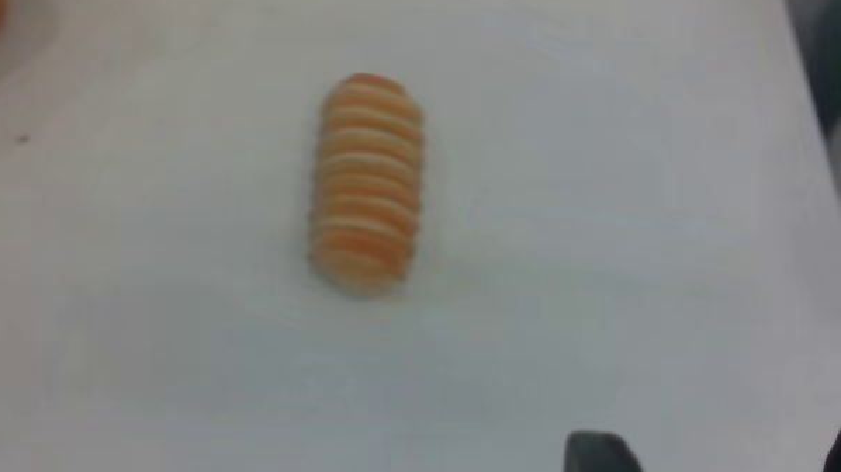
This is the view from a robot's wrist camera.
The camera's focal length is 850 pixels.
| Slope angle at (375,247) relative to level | 19 deg |
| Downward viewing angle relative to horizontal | 56 deg |
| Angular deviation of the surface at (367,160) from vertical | 86 deg |
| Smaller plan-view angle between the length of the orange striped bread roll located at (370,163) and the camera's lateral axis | 89 deg |
